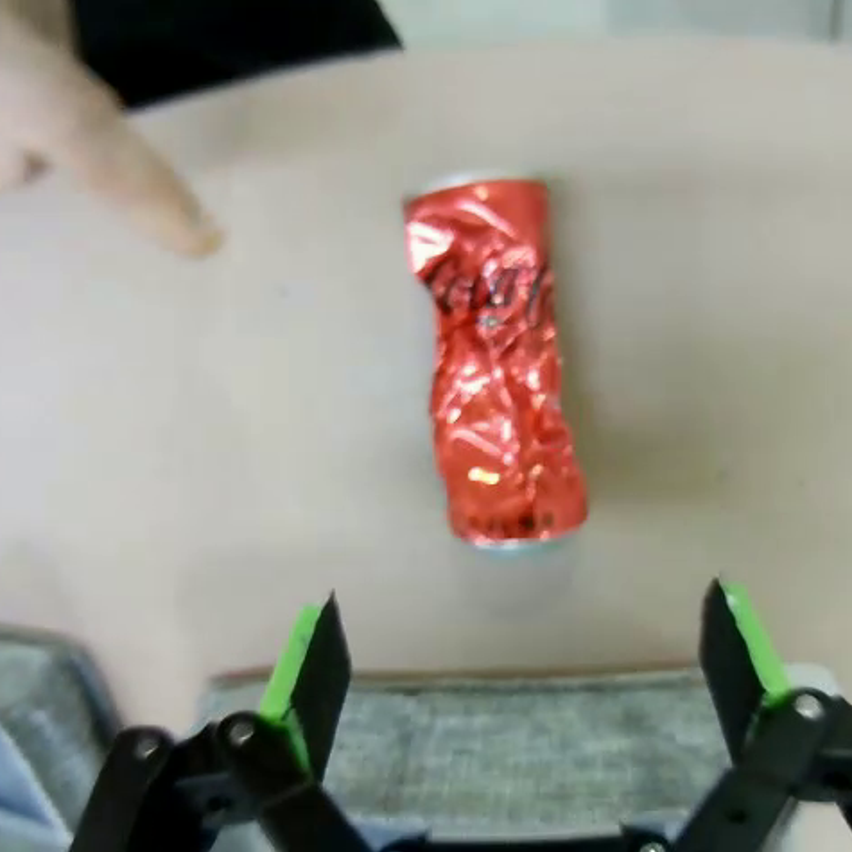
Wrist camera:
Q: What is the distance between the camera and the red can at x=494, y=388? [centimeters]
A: Depth: 21.5 cm.
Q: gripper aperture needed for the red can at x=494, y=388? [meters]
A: Just about 0.042 m.
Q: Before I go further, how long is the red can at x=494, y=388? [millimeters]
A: close to 118 mm
